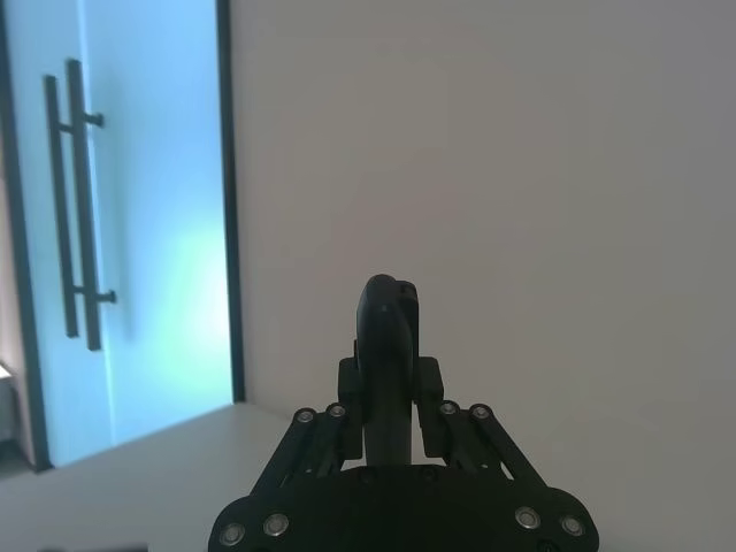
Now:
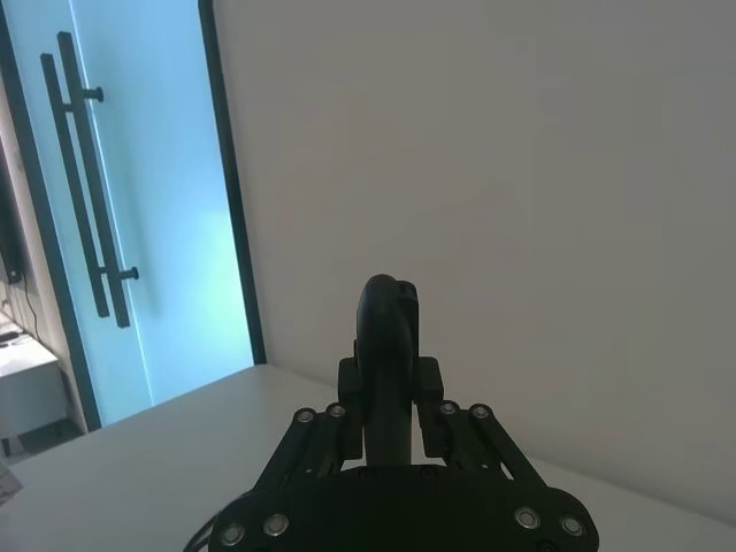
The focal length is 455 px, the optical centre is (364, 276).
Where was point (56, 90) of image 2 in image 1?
[54, 110]
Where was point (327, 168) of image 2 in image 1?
[327, 221]
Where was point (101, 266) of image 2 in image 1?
[78, 285]
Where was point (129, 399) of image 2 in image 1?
[87, 425]
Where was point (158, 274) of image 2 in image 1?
[137, 300]
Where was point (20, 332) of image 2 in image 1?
out of view
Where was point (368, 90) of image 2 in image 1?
[374, 157]
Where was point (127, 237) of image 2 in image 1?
[109, 260]
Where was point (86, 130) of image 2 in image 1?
[81, 152]
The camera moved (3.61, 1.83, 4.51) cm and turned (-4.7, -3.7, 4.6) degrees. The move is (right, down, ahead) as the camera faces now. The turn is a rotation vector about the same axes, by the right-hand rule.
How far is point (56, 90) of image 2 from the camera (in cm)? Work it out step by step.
In image 1: (54, 110)
Lens distortion: small
Without the rotation = (54, 110) rotated by (4.7, 3.7, -4.6) degrees = (73, 99)
Shift in x = 73 - 56 = 17 px
Pixels from centre = 73 - 364 = -291 px
Depth = (focal length · move right - pixels from centre · move ahead) / shift = (455 · 3.61 - (-291) · 4.51) / 17 = (1642.55 - (-1312.41)) / 17 = 2954.96 / 17 = 173.8 cm
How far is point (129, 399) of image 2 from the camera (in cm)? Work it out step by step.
In image 1: (87, 425)
Lens distortion: small
Without the rotation = (87, 425) rotated by (4.7, 3.7, -4.6) degrees = (142, 399)
Shift in x = 142 - 129 = 13 px
Pixels from centre = 142 - 364 = -222 px
Depth = (focal length · move right - pixels from centre · move ahead) / shift = (455 · 3.61 - (-222) · 4.51) / 13 = (1642.55 - (-1001.22)) / 13 = 2643.77 / 13 = 203.4 cm
